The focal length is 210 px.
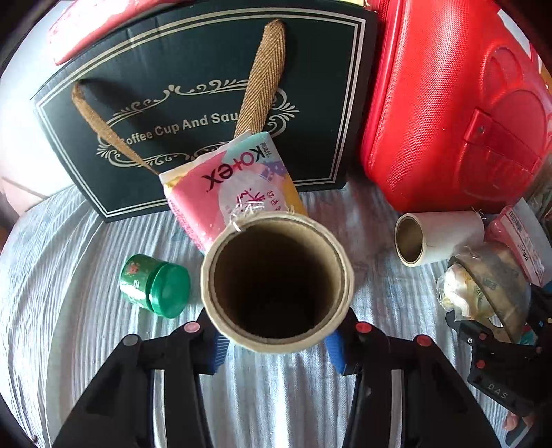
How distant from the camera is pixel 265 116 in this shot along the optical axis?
0.443 feet

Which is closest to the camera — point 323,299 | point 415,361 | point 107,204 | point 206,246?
point 415,361

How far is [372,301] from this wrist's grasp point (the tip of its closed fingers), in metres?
0.08

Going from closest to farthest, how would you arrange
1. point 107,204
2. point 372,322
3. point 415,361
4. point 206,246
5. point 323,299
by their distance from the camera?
1. point 415,361
2. point 323,299
3. point 206,246
4. point 372,322
5. point 107,204

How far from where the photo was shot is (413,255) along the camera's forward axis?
0.509 ft

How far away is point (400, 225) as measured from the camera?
16.6cm

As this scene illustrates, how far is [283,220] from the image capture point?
70 millimetres

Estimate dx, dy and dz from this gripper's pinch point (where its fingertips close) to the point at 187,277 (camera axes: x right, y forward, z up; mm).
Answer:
(-65, 16, 2)

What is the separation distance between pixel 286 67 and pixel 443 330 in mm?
240

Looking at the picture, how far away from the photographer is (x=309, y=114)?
140 millimetres

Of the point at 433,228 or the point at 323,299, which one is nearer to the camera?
the point at 323,299

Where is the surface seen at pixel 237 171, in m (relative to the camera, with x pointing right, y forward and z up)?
(-0.022, 0.116, 0.035)

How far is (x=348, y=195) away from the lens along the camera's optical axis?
20.7cm

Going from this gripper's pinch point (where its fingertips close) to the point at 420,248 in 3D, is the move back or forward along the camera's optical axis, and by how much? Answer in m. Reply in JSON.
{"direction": "forward", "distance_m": 0.020}

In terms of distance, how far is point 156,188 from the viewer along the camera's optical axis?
0.568 feet

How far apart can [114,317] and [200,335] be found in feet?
0.45

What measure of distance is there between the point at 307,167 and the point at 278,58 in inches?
4.05

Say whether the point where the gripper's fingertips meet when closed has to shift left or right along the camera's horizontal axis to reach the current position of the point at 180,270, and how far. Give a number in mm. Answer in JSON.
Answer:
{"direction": "left", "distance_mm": 67}

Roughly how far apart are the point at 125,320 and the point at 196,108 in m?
0.18

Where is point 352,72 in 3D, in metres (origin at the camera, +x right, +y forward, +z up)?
(0.054, 0.111, 0.114)

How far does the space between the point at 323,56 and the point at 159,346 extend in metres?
0.18

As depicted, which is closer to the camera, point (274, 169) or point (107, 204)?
point (274, 169)

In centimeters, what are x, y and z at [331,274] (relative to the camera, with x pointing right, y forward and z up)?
(2.0, 7.1, -1.4)

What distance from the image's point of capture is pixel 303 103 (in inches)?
5.16

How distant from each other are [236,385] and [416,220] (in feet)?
0.60

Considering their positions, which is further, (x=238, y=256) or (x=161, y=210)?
(x=161, y=210)

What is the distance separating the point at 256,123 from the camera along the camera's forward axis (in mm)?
137
